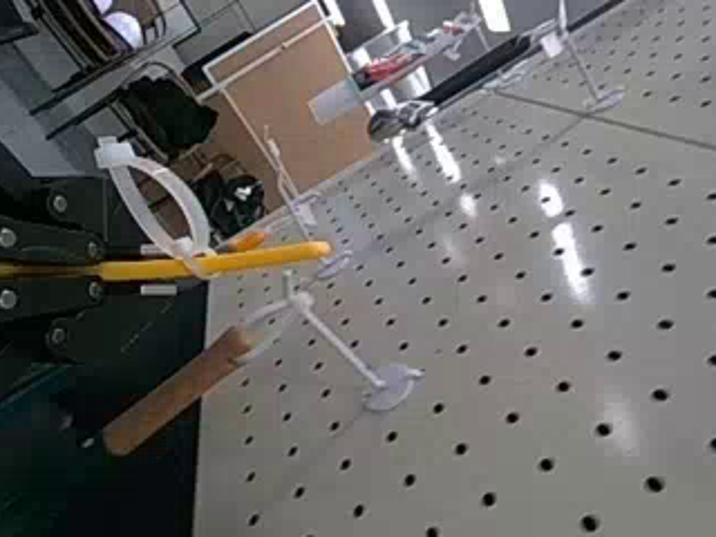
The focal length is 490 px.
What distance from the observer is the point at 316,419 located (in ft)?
1.005

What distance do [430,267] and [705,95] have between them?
0.830ft

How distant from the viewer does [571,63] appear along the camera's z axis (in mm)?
540

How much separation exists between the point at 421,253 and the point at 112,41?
3171 millimetres

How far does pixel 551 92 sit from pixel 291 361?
1.262 feet

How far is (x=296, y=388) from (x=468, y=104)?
425 mm

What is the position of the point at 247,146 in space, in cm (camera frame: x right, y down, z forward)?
(-89.5, -98.9, 394.9)

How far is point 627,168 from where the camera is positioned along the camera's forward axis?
13.51 inches

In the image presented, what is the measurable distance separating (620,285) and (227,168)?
401.2cm

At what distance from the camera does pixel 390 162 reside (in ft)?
1.889

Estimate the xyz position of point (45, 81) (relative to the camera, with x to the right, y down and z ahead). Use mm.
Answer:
(-2108, -1265, 3302)

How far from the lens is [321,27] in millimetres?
3560

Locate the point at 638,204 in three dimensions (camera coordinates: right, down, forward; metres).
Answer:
(0.182, -0.041, 0.309)

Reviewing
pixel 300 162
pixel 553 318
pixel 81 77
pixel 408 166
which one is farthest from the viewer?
pixel 300 162

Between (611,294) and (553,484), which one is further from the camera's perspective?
(611,294)

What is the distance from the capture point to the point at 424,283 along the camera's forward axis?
14.07 inches

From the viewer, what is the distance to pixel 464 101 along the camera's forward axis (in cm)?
61.0

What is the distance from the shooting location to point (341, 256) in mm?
453

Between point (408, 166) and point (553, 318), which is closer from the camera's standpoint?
point (553, 318)

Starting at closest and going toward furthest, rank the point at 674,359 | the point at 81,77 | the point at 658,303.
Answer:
1. the point at 674,359
2. the point at 658,303
3. the point at 81,77

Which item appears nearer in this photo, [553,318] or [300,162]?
[553,318]

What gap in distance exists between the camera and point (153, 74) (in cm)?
338.3

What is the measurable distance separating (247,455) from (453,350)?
0.148 metres
